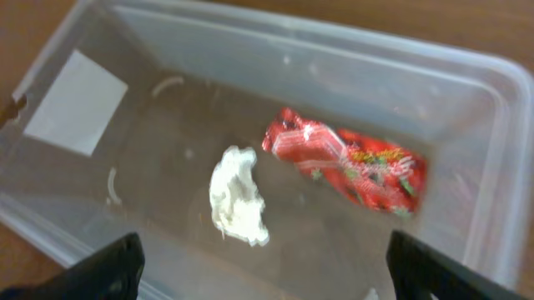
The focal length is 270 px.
**Is the red shiny snack wrapper at (373, 170) narrower than 0.08 m or not?**
Yes

**Is the red shiny snack wrapper at (373, 170) found to the left or right of the white tissue at (236, 200) in this wrist-cam image?**
Right

